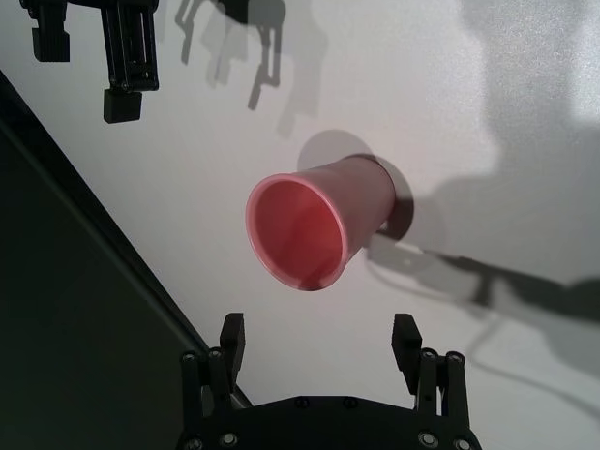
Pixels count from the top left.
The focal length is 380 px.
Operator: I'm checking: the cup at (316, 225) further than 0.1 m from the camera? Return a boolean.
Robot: True
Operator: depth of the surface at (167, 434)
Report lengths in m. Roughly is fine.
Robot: 0.79
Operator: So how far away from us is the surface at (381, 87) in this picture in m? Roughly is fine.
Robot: 0.23
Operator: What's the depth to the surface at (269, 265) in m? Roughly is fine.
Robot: 0.23
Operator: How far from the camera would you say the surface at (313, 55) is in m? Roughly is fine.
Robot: 0.25
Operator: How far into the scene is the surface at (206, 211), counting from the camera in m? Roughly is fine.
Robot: 0.38
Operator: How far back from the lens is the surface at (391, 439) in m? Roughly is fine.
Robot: 0.10
